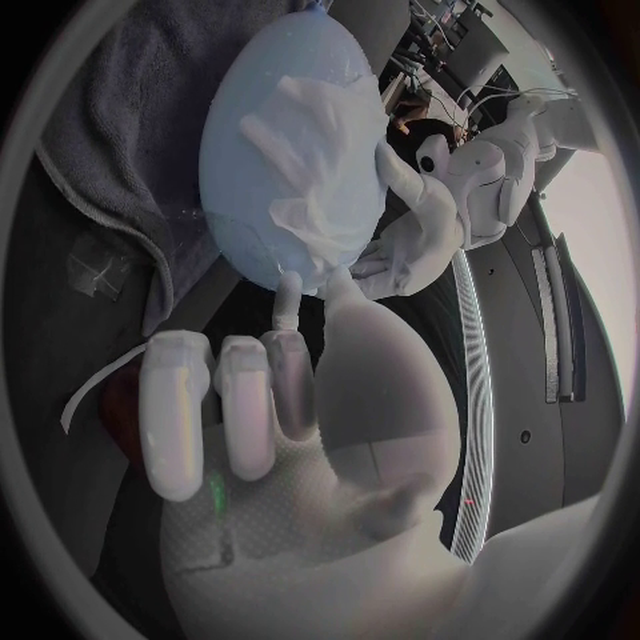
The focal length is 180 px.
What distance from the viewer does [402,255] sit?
20.3 centimetres

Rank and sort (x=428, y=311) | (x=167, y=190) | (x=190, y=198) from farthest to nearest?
(x=428, y=311) > (x=190, y=198) > (x=167, y=190)

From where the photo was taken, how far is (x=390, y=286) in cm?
21.7

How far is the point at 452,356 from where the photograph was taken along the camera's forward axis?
1240 mm

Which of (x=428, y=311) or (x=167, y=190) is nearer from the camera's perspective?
(x=167, y=190)

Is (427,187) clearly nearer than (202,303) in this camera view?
Yes

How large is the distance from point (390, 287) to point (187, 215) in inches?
9.59

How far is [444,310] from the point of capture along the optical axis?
1.423 metres

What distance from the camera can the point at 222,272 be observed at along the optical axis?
0.923 feet

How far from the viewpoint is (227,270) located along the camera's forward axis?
29.5 cm

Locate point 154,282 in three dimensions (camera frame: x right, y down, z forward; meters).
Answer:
(-0.165, -0.031, 0.139)

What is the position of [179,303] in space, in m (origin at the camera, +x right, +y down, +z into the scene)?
(-0.183, -0.018, 0.202)

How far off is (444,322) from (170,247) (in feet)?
5.845

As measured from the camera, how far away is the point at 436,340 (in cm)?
121.5

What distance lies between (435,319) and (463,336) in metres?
0.502

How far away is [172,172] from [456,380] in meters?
1.729

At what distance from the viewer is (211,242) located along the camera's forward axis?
209 millimetres
